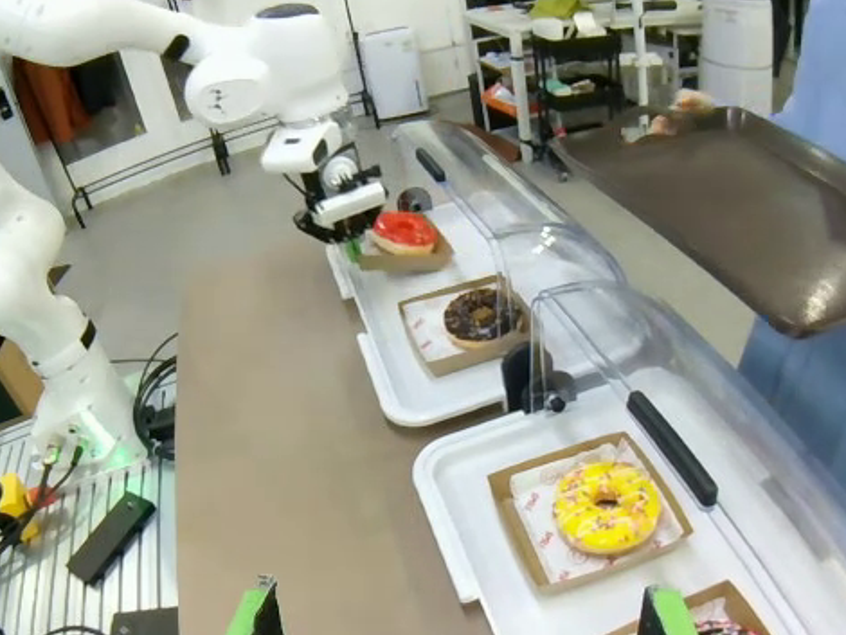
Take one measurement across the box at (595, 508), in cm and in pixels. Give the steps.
Real size ≈ 14.8 cm
Edges: (509, 539), (665, 484)
Size in the image = √((665 − 509)² + (539 − 484)²) = 165 px
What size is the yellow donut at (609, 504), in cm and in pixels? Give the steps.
Real size ≈ 9.3 cm
Edges: (553, 509), (659, 509)
Size in the image = 659 − 553 = 106 px
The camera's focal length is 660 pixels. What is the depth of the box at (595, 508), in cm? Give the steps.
Distance = focal length × real size ÷ size in the image = 660 × 14.8 ÷ 165 = 59.2 cm
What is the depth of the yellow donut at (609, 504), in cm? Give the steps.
Distance = focal length × real size ÷ size in the image = 660 × 9.3 ÷ 106 = 57.9 cm
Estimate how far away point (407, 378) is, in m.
0.744
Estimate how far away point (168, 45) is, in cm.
60.1
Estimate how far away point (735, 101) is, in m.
2.744
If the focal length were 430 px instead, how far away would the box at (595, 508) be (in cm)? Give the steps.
Distance = focal length × real size ÷ size in the image = 430 × 14.8 ÷ 165 = 38.6 cm
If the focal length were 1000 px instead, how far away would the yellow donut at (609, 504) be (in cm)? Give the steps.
Distance = focal length × real size ÷ size in the image = 1000 × 9.3 ÷ 106 = 87.7 cm
